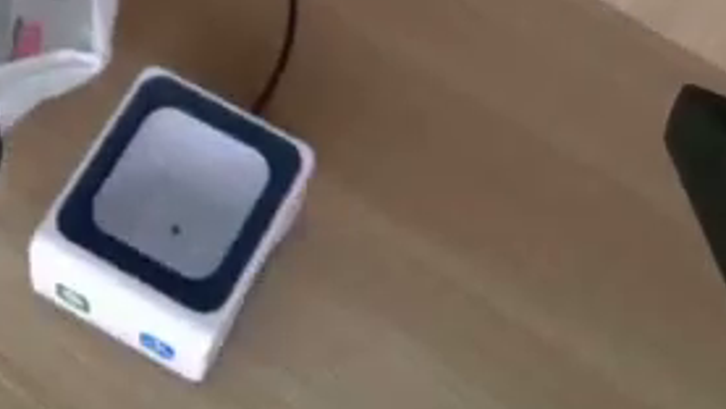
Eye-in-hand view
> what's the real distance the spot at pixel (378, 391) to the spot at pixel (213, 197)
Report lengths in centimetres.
Somewhere around 14 cm.
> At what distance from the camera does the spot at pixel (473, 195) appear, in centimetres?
Maybe 49 cm.
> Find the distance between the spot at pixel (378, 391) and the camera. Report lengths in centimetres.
Close to 43 cm.
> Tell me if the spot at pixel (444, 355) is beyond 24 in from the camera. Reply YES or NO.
NO
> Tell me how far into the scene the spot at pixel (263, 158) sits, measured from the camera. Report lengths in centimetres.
That's 36 cm.
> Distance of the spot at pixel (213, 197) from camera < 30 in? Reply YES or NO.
YES
